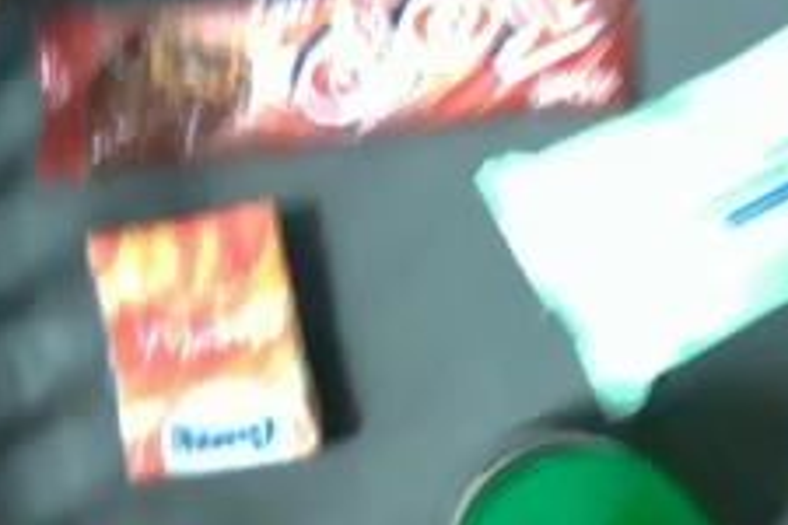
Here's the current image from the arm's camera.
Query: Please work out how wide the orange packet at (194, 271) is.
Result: roughly 5.1 centimeters
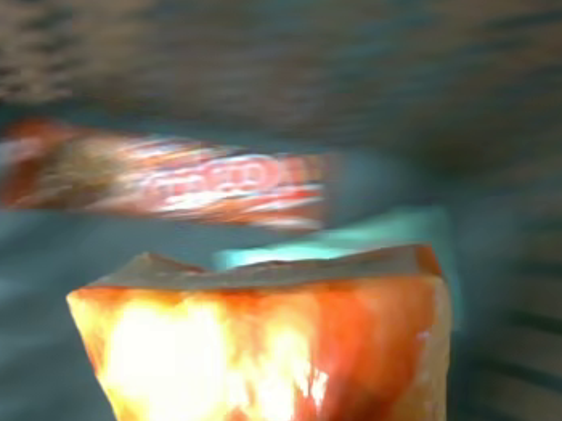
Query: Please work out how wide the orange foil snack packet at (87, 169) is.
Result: roughly 4.5 centimeters
